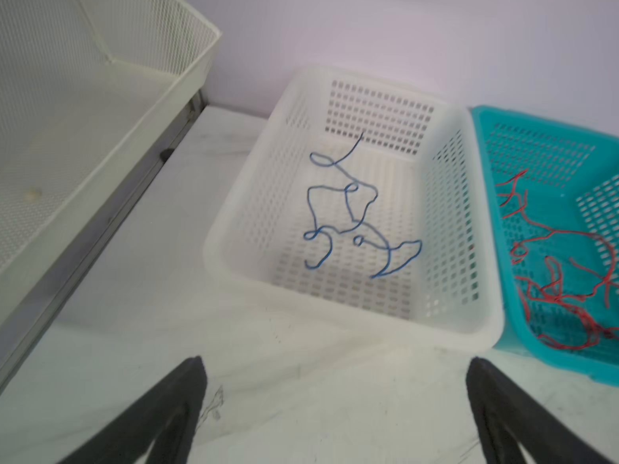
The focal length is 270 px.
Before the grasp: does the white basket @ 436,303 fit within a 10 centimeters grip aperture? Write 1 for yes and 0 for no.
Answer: 0
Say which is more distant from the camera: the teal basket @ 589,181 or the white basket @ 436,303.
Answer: The teal basket is farther.
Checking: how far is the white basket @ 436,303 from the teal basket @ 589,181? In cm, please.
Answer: approx 37.5 centimeters
